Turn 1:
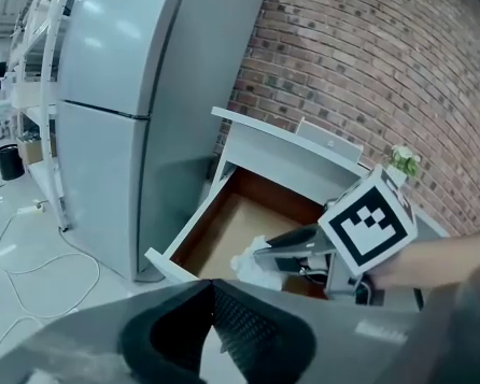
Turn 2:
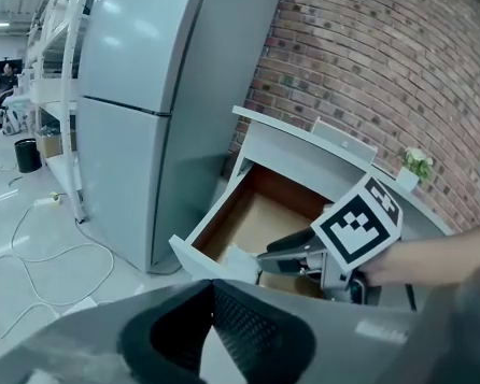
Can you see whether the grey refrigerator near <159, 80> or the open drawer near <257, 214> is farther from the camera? The open drawer
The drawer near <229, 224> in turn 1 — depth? 0.392 meters
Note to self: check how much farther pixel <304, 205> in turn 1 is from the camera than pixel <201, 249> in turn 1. 0.072 meters
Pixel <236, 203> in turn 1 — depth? 0.431 meters
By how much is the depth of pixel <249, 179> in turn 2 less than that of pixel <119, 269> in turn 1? 0.076 meters
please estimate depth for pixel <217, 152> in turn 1 0.844 meters
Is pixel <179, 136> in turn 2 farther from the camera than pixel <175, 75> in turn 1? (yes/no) Yes
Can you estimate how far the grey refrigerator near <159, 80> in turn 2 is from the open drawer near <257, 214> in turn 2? 0.390 meters
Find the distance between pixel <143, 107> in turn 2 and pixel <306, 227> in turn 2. 0.498 meters
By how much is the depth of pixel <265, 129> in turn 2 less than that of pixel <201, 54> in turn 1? 0.067 meters
